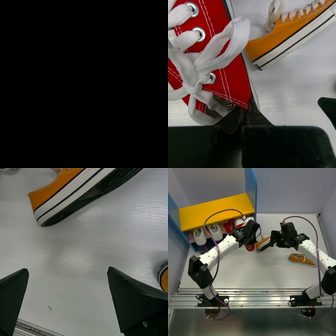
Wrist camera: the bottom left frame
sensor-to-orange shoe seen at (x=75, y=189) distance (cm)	19.6
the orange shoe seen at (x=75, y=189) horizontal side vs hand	right
